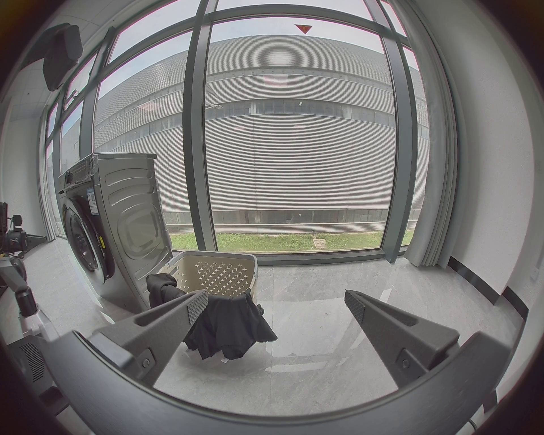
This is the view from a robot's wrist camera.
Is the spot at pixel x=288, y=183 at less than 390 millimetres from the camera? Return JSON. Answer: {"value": false}
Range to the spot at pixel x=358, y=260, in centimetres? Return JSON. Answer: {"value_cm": 106.7}
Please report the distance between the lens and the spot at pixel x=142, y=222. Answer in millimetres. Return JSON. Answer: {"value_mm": 591}
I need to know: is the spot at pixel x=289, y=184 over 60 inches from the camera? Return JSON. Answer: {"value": false}
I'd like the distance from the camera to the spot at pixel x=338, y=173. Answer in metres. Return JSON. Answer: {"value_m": 0.938}
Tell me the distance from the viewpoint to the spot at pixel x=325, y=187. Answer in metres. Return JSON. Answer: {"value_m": 0.971}
